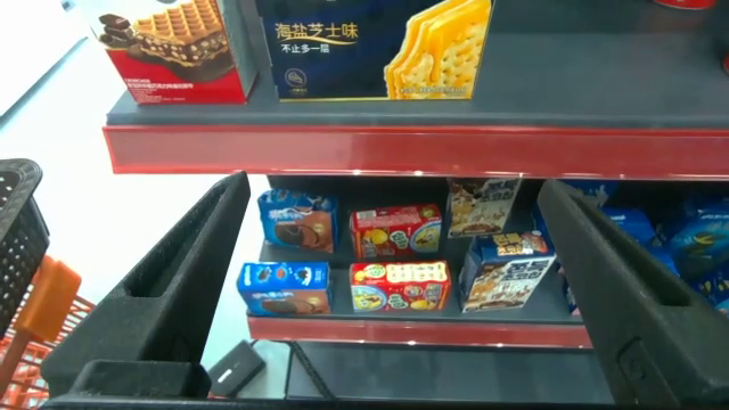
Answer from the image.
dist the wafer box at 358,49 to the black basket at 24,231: 32.7 centimetres
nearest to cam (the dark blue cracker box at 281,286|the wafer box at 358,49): the wafer box
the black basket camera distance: 32.2 centimetres
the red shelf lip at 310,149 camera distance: 28.4 centimetres
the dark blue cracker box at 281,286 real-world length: 12.5 centimetres
